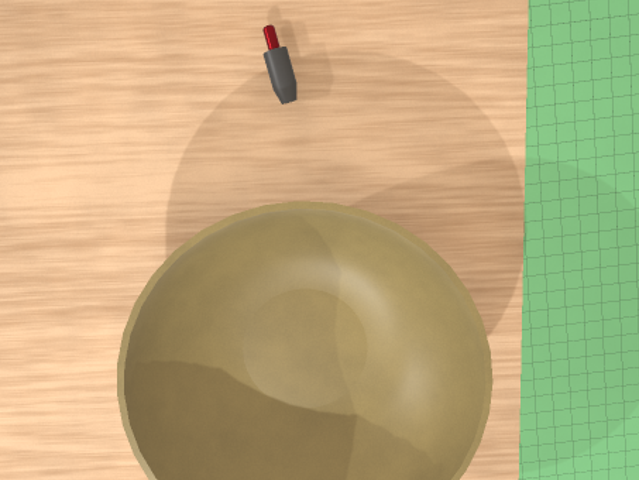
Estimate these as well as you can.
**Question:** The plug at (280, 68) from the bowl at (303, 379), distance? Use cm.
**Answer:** 14.9 cm

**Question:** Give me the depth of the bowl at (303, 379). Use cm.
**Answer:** 28.7 cm

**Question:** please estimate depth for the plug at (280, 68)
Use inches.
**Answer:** 10.1 in

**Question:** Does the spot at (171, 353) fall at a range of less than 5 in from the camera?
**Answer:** no

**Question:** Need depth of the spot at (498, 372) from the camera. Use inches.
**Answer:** 11.5 in

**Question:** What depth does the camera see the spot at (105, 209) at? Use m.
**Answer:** 0.275 m

